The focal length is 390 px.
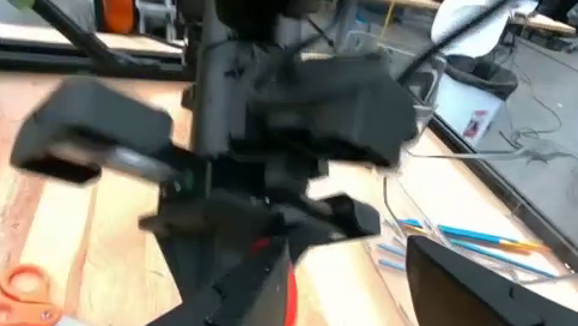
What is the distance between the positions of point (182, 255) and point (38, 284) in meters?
0.204

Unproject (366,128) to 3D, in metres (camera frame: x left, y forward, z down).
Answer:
(-0.030, 0.149, -0.013)

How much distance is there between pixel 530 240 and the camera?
1.440ft

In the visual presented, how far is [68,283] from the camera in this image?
1.011ft

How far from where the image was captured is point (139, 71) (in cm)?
62.1

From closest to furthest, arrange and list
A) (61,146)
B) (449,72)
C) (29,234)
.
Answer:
1. (61,146)
2. (29,234)
3. (449,72)

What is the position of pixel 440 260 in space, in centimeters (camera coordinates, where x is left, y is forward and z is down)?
(-3.4, 8.4, 2.2)

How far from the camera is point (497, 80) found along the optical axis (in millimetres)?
1996

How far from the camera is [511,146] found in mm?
2620

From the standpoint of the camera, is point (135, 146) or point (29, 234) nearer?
point (135, 146)

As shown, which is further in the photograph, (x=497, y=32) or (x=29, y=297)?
(x=497, y=32)

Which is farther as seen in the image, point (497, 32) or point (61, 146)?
point (497, 32)

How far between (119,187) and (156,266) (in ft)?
0.387

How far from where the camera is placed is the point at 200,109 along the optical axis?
186mm

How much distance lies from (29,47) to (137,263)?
45.9 cm

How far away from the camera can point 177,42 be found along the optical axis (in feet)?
2.330

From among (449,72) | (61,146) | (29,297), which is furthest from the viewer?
(449,72)

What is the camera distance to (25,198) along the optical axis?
378mm

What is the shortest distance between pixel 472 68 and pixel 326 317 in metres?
2.127

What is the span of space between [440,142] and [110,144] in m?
0.581

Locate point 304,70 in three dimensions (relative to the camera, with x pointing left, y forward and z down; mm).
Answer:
(-7, 161, -38)

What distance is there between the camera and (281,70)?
16.8 centimetres

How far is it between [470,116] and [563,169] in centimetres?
98.8
